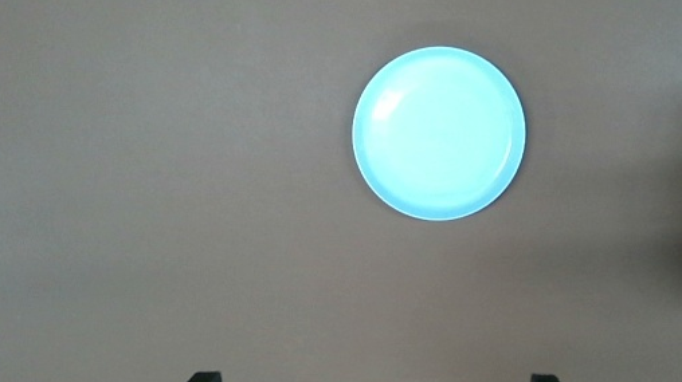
The physical width of the blue plate comes out to 7.2 inches.
Along the camera's viewing axis, the blue plate is 22.3 inches out.
